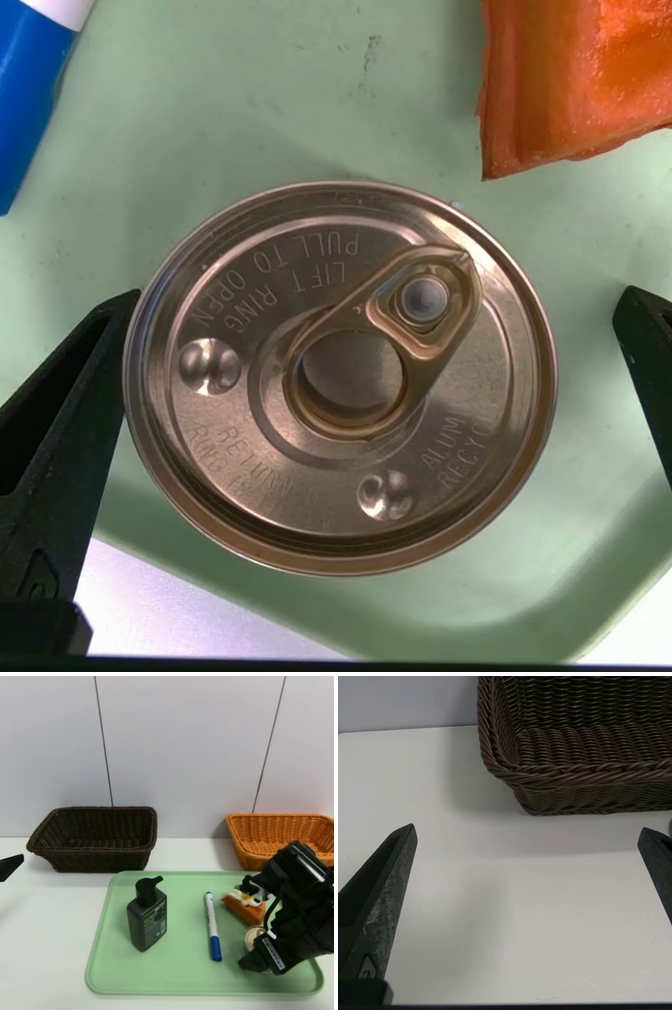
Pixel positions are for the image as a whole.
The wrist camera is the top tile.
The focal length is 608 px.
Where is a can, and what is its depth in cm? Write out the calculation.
Position in the image: (342, 377)
Edges: (124, 378), (556, 378)
Apparent size = 556 − 124 = 432 px
Actual size ≈ 6.6 cm
Distance = focal length × actual size ÷ apparent size = 608 × 6.6 ÷ 432 = 9.3 cm
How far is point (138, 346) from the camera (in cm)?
9.2
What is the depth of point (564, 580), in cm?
14.7
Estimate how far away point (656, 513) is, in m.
0.138
